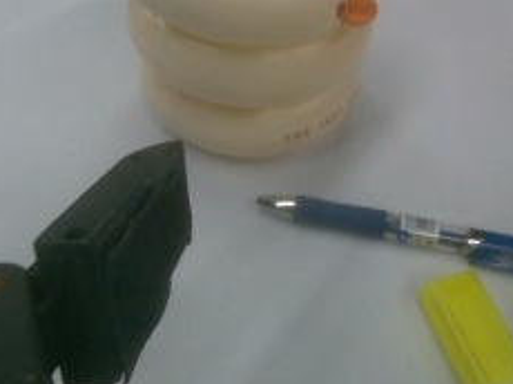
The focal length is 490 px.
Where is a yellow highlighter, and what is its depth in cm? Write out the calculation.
Position in the image: (491, 369)
Edge pixels: (451, 363), (510, 332)
Size in the image = sqrt((510 - 451)^2 + (363 - 332)^2) = 67 px
True size ≈ 2.4 cm
Depth = focal length * true size / size in the image = 490 * 2.4 / 67 = 17.6 cm
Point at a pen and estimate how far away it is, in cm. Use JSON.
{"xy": [509, 253], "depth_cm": 19.8}
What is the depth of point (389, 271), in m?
0.197
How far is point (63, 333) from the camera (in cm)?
6.6
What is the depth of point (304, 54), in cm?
17.6
